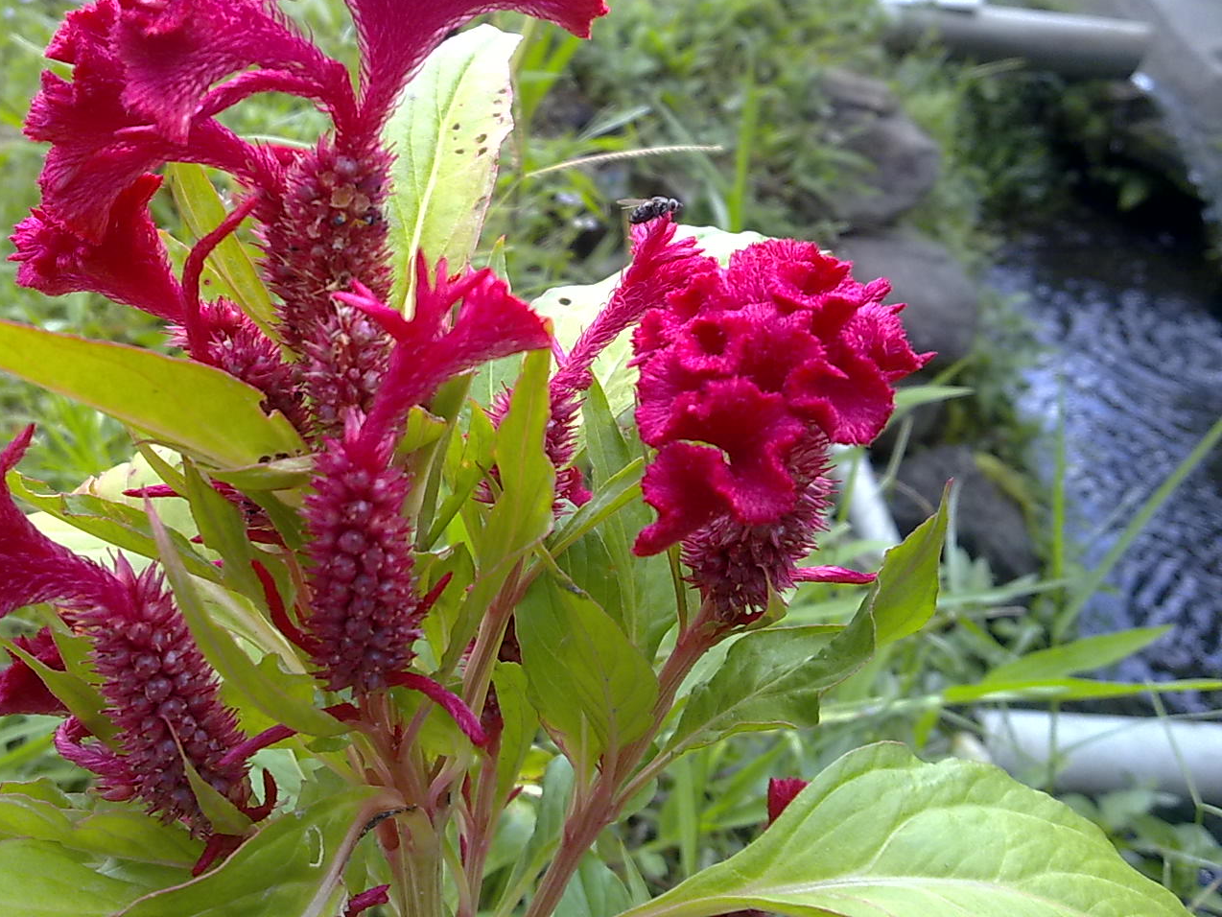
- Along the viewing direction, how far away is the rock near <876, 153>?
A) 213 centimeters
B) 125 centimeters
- A)
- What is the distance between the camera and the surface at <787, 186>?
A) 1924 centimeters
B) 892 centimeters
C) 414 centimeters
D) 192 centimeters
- D)
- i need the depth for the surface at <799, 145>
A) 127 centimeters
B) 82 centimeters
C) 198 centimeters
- C)
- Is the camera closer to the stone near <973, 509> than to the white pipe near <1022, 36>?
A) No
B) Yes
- B)
